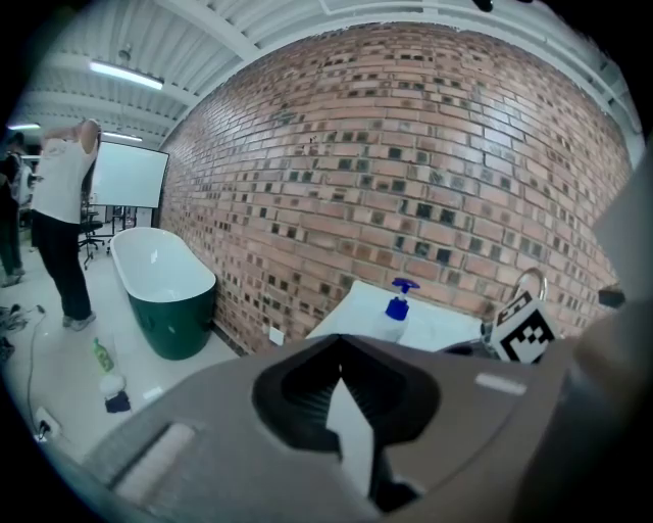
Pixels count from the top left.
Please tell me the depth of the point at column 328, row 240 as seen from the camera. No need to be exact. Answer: 565 millimeters
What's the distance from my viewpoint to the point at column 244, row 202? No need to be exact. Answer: 728 millimeters
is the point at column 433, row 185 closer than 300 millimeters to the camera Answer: no
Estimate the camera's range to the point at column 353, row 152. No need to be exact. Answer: 492 millimeters
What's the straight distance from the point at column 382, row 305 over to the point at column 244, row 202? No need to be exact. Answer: 811 millimeters
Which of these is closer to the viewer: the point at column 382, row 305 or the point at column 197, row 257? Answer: the point at column 382, row 305
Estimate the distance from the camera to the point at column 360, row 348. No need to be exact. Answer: 81 millimeters
